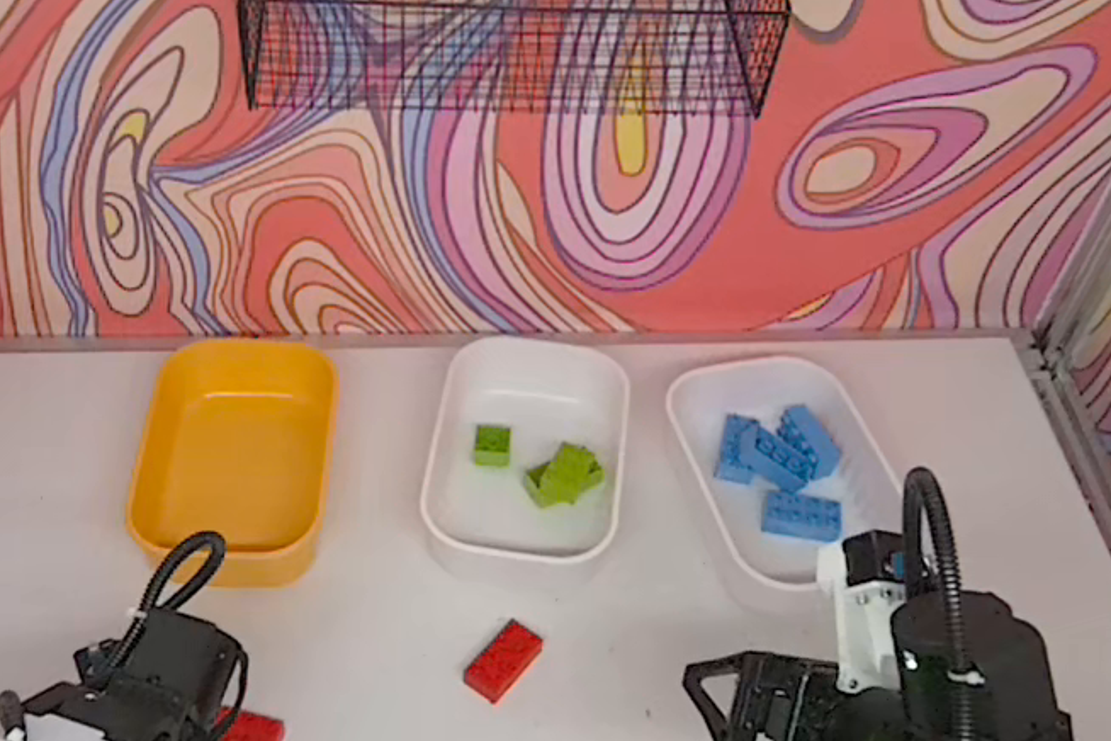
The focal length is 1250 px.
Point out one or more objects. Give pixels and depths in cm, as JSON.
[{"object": "blue lego brick", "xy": [744, 449], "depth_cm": 111.4}, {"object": "small green lego brick", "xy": [575, 471], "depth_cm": 108.9}, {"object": "blue lego brick", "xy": [792, 459], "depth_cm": 111.6}, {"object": "blue lego brick", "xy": [795, 517], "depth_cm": 108.5}, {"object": "red lego brick", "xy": [495, 673], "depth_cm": 99.0}]
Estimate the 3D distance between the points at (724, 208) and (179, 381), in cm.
53.9
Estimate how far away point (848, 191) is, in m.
1.169
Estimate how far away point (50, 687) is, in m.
0.681
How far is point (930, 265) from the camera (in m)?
1.239
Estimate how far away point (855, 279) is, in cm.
124.6
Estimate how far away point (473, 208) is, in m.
1.183
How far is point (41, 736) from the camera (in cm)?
61.3
